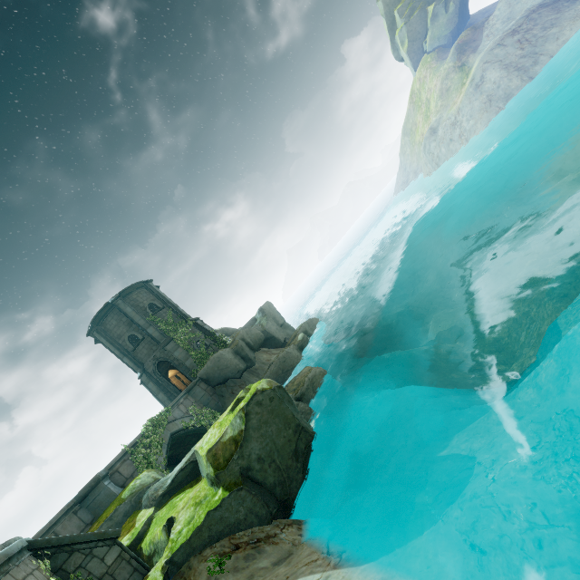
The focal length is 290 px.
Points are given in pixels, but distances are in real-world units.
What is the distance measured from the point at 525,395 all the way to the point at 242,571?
22.7ft

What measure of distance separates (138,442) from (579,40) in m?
39.9

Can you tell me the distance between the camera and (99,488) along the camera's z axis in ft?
36.1

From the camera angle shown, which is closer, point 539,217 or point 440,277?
point 539,217

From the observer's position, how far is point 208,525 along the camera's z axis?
22.6 feet

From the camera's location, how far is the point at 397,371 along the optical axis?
16.4 meters

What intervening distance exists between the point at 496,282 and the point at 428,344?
748 cm

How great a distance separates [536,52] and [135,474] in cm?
4091

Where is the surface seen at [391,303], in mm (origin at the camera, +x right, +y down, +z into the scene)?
(12370, 1609, 35500)

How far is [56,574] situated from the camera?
272 inches

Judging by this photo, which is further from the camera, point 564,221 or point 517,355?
point 564,221

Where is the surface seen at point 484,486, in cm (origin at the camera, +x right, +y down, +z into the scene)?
(306, 309, 457)

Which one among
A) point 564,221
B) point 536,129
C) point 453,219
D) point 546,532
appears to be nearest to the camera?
point 546,532

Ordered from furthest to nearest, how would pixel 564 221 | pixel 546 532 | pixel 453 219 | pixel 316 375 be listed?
pixel 453 219
pixel 564 221
pixel 316 375
pixel 546 532

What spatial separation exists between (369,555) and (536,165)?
2792 centimetres

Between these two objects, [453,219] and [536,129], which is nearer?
[536,129]

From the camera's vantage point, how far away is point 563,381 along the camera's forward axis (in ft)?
16.4

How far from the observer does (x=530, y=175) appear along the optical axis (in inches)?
870

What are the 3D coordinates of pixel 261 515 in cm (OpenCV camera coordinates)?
(-70, 549, 707)

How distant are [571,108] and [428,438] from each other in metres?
25.9

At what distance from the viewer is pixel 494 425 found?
6297 mm

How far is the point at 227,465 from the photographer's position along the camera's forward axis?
757 centimetres

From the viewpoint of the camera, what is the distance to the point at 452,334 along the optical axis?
19.9 meters
